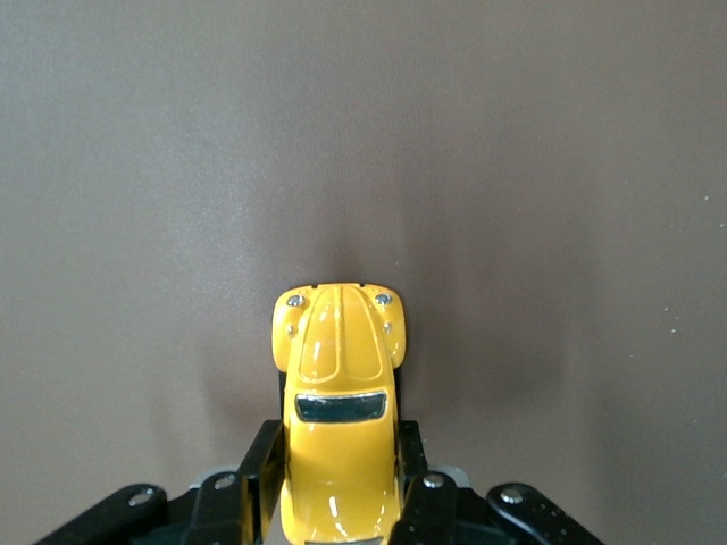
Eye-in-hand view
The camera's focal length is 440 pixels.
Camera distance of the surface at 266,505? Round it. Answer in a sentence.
From the lens, the surface at 266,505 is about 0.13 meters away.
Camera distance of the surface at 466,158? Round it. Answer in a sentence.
From the lens, the surface at 466,158 is about 0.17 meters away.
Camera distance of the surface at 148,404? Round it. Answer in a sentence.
From the lens, the surface at 148,404 is about 0.17 meters away.
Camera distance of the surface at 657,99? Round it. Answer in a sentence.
From the lens, the surface at 657,99 is about 0.17 meters away.
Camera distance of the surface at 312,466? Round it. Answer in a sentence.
From the lens, the surface at 312,466 is about 0.14 meters away.
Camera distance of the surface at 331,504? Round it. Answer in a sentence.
From the lens, the surface at 331,504 is about 0.14 meters away.
